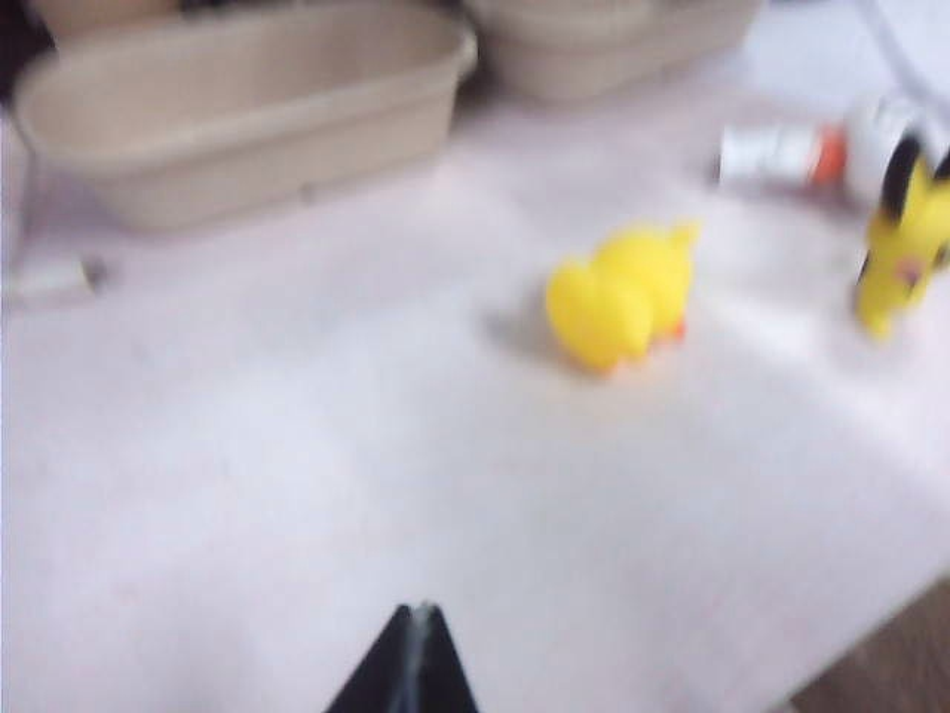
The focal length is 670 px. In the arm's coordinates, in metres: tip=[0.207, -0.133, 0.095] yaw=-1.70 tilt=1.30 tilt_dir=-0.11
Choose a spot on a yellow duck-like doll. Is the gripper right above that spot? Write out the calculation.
Yellow duck-like doll: pixel (612, 303)
Spot straight below the gripper: below the image
Gap right in the image ≈ 0.042 m
Gap up in the image ≈ 0.115 m
Image right, in the arm's axes = (cos(yaw), sin(yaw)) = (cos(-1.70), sin(-1.70)) = (-0.129, -0.992)
Image up, in the arm's axes = (-sin(yaw), cos(yaw)) = (0.992, -0.129)
Move = gap right × image right + gap up × image up = 0.042 × (-0.129, -0.992) + 0.115 × (0.992, -0.129) = (0.109, -0.056) m
Goal = tip + move = (0.207, -0.133) + (0.109, -0.056) = (0.316, -0.189) m
Length of the move = √(0.109² + (-0.056)²) = 0.123 m
Lined up (within 0.02 m)? 0.123 ≥ 0.02, so no
